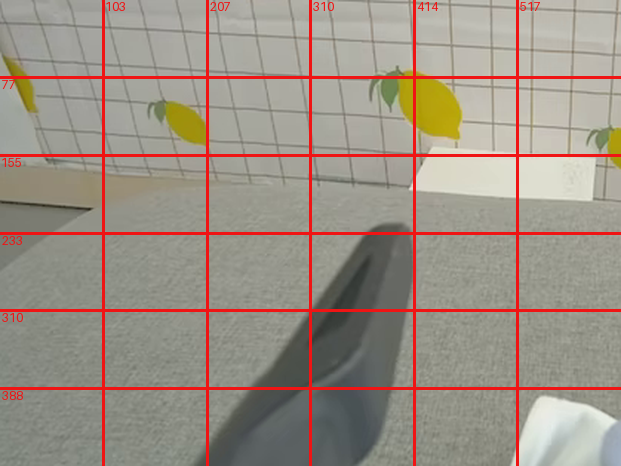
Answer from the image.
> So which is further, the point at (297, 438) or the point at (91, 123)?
point at (91, 123)
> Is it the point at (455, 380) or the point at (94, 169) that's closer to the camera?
point at (455, 380)
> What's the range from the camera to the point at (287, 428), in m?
0.079
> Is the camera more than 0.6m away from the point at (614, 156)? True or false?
True.
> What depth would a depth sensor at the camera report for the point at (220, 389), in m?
0.310
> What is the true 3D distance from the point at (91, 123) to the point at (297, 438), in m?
1.111
